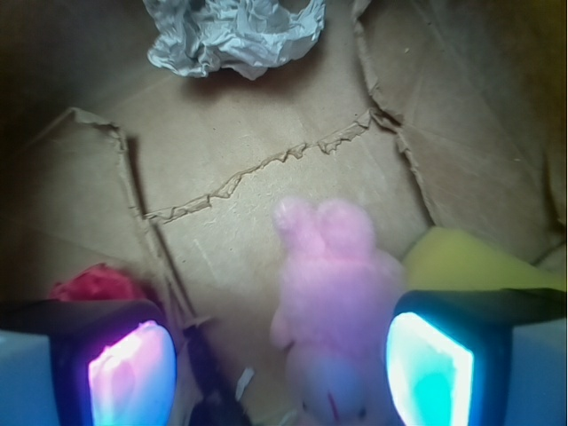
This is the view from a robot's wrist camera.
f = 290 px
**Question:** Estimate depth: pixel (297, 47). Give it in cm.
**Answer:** approx. 11.2 cm

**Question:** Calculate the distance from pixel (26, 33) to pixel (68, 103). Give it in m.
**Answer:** approx. 0.034 m

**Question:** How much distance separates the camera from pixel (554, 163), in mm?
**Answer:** approx. 113 mm

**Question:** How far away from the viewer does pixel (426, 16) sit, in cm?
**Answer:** approx. 12.9 cm

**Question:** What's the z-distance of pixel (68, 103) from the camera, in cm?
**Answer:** approx. 13.4 cm

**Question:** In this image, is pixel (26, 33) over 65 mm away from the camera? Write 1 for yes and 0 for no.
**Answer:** 1

